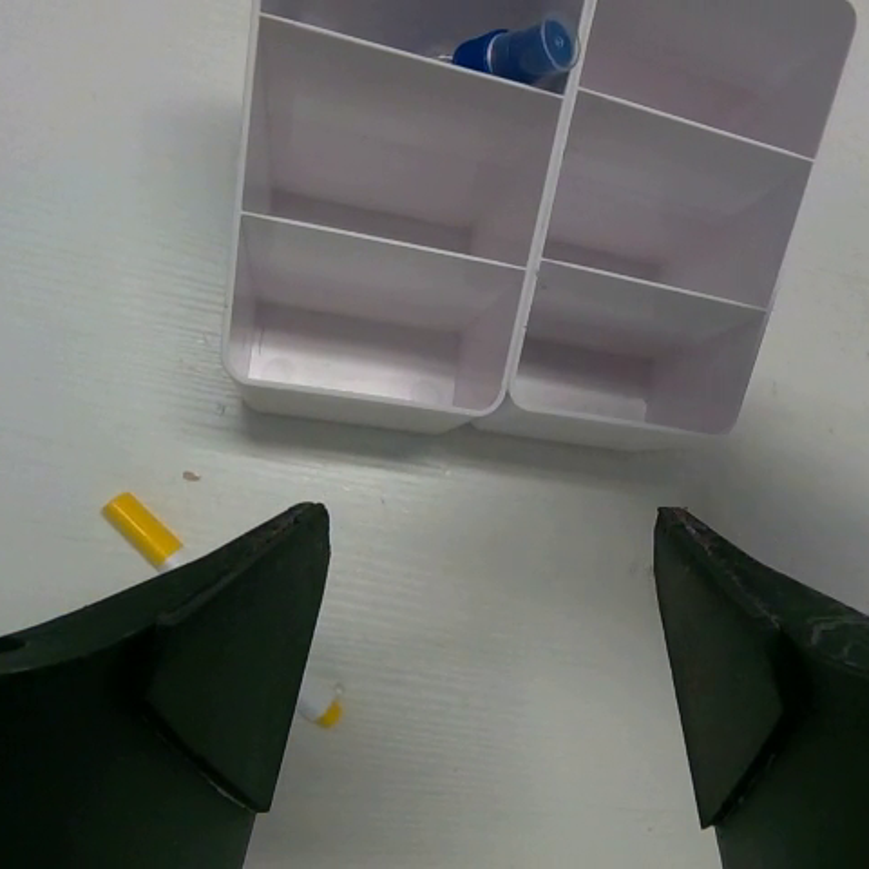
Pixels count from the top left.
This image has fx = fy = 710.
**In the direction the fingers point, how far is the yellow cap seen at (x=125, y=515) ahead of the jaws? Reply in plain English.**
Depth-wise, along the approach, the yellow cap seen at (x=125, y=515) lies in front of the fingers by 66 millimeters.

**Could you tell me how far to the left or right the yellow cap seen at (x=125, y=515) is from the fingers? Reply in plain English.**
Measured left/right from the fingertips, the yellow cap seen at (x=125, y=515) sits 143 millimeters to the left.

